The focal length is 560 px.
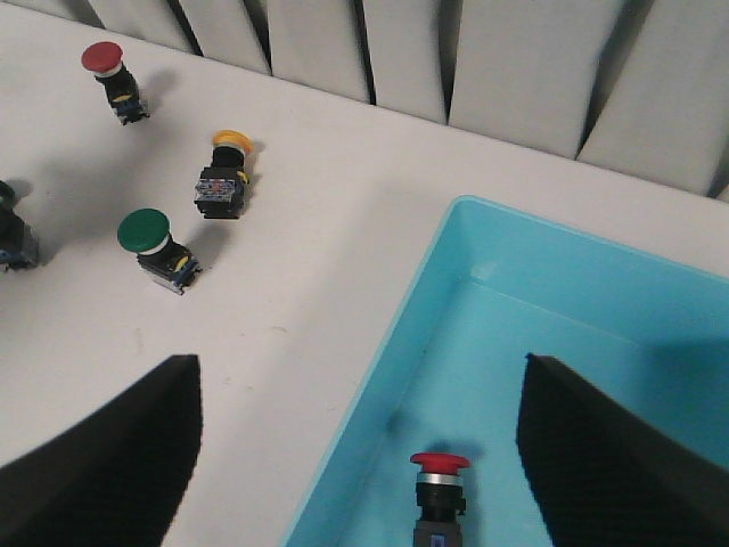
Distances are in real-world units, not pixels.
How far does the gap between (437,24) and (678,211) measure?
0.26 m

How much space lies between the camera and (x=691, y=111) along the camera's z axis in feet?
1.39

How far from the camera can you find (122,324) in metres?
0.47

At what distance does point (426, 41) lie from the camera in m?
0.47

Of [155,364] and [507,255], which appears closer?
[507,255]

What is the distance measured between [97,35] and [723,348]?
0.70 metres

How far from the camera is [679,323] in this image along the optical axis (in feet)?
1.27

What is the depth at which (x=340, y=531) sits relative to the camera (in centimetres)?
37.7

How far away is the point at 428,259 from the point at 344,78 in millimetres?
284

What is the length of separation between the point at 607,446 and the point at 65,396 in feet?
1.50

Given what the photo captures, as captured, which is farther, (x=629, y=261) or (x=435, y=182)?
(x=435, y=182)

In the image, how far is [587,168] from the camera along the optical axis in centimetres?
51.9

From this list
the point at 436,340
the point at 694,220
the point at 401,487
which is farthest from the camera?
the point at 694,220

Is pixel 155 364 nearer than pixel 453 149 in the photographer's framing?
Yes

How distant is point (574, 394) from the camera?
0.313ft

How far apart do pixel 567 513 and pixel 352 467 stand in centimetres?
27.8

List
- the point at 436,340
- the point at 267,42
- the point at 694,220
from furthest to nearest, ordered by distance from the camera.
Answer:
the point at 267,42
the point at 694,220
the point at 436,340

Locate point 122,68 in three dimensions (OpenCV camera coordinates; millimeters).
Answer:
(-232, -186, 551)

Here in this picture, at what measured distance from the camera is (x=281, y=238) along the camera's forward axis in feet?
1.66

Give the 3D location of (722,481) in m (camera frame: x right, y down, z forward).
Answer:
(0.046, 0.028, 0.071)

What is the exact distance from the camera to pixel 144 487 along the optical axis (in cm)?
8.8

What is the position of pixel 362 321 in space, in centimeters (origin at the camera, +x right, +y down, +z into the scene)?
(0.2, 5.0, 45.8)

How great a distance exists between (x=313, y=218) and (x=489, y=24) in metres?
0.22
